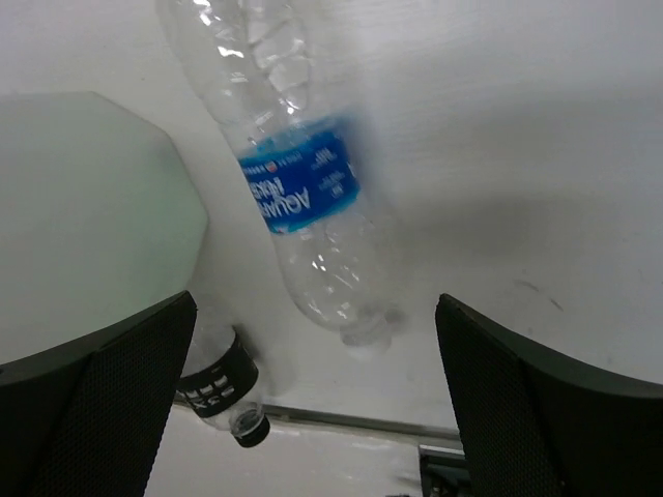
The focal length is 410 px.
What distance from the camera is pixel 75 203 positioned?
20.0 cm

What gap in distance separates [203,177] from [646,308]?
28.9 centimetres

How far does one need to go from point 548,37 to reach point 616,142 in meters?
0.061

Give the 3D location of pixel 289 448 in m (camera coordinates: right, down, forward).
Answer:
(-0.043, 0.198, 0.411)

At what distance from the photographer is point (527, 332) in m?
0.265

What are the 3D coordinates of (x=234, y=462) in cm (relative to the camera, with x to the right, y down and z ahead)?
(-11.1, 23.7, 45.9)

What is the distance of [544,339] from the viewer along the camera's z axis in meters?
0.264

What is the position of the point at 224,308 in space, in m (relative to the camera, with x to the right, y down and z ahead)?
(-0.090, 0.045, 0.341)

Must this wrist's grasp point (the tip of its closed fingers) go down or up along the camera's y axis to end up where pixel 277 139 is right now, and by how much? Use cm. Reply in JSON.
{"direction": "up", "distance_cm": 7.1}

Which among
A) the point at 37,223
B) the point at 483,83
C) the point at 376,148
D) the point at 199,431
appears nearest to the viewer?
the point at 37,223

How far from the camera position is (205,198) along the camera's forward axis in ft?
0.949

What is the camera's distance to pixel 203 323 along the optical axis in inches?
13.29

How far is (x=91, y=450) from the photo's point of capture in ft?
0.283

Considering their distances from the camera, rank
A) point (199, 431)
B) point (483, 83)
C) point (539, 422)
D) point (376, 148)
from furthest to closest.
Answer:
1. point (199, 431)
2. point (376, 148)
3. point (483, 83)
4. point (539, 422)

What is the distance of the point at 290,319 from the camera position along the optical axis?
1.062 ft

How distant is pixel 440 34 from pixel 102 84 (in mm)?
218

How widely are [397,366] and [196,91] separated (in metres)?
0.235

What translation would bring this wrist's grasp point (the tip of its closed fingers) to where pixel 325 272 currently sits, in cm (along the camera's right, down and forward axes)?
(0.3, -0.6, 9.9)

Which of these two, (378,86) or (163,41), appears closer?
(378,86)

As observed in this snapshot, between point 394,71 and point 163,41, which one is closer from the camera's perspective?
point 394,71

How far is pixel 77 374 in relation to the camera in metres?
0.081

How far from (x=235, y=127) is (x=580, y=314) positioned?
229mm

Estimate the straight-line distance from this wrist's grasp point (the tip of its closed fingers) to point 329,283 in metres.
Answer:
0.103

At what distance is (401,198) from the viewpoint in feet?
0.801

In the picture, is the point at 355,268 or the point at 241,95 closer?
the point at 241,95

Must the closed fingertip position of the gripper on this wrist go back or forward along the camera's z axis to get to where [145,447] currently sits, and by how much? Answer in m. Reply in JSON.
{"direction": "back", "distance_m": 0.039}

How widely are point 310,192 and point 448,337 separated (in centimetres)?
10.0
